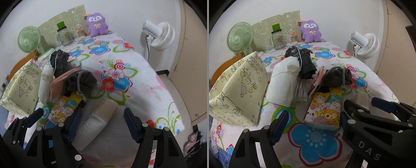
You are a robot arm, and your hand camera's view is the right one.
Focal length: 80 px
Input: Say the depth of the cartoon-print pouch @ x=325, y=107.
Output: 11.4 cm
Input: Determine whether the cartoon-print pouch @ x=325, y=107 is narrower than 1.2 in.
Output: no
